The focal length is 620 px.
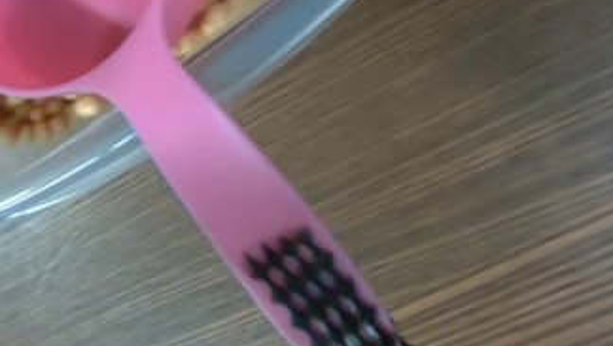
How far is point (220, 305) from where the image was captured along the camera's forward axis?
0.737ft

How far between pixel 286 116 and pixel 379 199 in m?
0.042

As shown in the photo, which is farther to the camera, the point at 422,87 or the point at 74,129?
the point at 422,87

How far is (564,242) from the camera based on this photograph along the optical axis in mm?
213

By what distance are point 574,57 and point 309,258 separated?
0.391ft

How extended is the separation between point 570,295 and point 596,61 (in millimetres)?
77

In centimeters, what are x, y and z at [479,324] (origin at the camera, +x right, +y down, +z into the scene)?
(5.9, 5.3, 22.2)

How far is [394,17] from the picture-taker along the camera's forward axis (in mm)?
195

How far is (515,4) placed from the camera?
0.193 metres

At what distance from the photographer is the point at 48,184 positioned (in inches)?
5.51

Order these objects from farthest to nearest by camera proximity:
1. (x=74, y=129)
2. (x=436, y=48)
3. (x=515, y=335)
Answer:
1. (x=515, y=335)
2. (x=436, y=48)
3. (x=74, y=129)

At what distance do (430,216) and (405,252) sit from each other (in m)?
0.015

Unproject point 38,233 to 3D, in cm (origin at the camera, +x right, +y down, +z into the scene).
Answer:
(-10.1, 2.3, 21.9)

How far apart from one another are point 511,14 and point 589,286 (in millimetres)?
93

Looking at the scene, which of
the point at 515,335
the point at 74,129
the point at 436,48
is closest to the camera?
the point at 74,129

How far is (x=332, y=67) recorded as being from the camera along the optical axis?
0.655ft

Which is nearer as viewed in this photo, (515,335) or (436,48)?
(436,48)

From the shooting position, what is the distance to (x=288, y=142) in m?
0.207

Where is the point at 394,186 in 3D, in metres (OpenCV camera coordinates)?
(0.028, 0.005, 0.210)

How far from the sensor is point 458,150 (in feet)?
0.675

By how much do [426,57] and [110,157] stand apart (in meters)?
0.105

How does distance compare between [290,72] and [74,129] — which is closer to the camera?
[74,129]

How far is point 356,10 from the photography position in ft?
0.638
